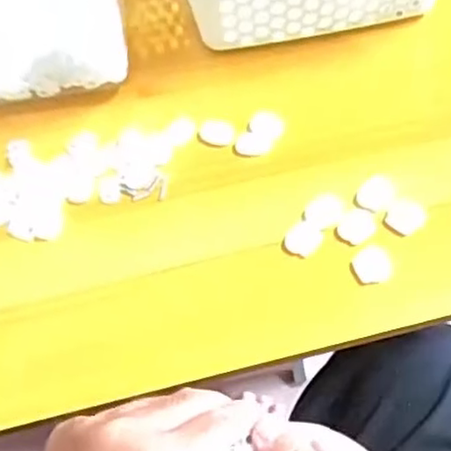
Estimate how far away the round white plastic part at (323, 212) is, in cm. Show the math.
Edge pixels: (308, 204), (340, 220)
True span ≈ 2.3 cm
Span in the image = sqrt((340 - 308)^2 + (220 - 204)^2) = 36 px
Focal length ≈ 680 px
Depth = focal length * true span / span in the image = 680 * 2.3 / 36 = 43.4 cm
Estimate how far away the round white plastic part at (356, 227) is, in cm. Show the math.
Edge pixels: (336, 227), (377, 227)
True span ≈ 2.6 cm
Span in the image = 377 - 336 = 41 px
Depth = focal length * true span / span in the image = 680 * 2.6 / 41 = 43.1 cm
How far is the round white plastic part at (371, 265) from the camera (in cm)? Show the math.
Edge pixels: (350, 267), (392, 267)
True span ≈ 2.6 cm
Span in the image = 392 - 350 = 42 px
Depth = focal length * true span / span in the image = 680 * 2.6 / 42 = 42.1 cm
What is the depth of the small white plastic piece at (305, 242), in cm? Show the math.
Edge pixels: (311, 223), (295, 255)
True span ≈ 2.3 cm
Span in the image = sqrt((311 - 295)^2 + (255 - 223)^2) = 36 px
Depth = focal length * true span / span in the image = 680 * 2.3 / 36 = 43.4 cm
